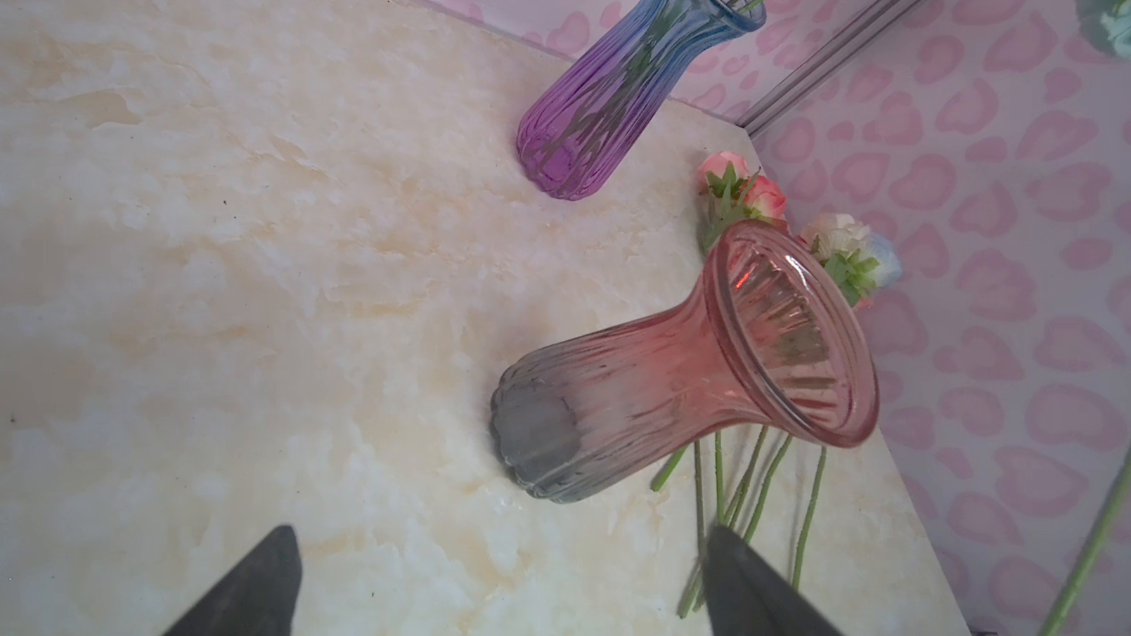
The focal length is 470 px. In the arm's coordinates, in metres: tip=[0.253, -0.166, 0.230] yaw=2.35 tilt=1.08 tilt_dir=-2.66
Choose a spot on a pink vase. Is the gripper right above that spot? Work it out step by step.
Pink vase: at (630, 379)
Spot straight below the gripper: (297, 579)
Error right in the picture: about 0.132 m
Error up in the picture: about 0.086 m
Picture right, in the arm's axes = (cos(yaw), sin(yaw)) = (cos(2.35), sin(2.35)) = (-0.703, 0.711)
Picture up, in the arm's axes = (-sin(yaw), cos(yaw)) = (-0.711, -0.703)
Move = error right * picture right + error up * picture up = 0.132 * (-0.703, 0.711) + 0.086 * (-0.711, -0.703) = (-0.154, 0.033) m
New position = tip + move = (0.253, -0.166) + (-0.154, 0.033) = (0.099, -0.133) m
Distance to move = sqrt((-0.154)^2 + 0.033^2) = 0.157 m
Lined up (within 0.02 m)? 0.157 >= 0.02, so no
